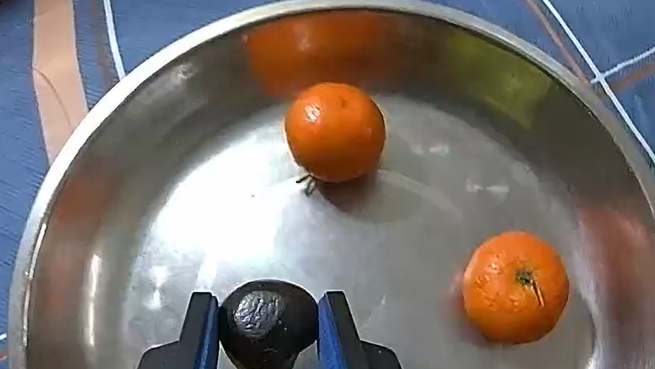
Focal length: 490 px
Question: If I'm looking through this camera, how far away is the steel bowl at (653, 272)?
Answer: 4.8 inches

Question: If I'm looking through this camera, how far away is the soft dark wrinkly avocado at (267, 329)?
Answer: 4.6 inches

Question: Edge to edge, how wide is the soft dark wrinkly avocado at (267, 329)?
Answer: 0.9 inches

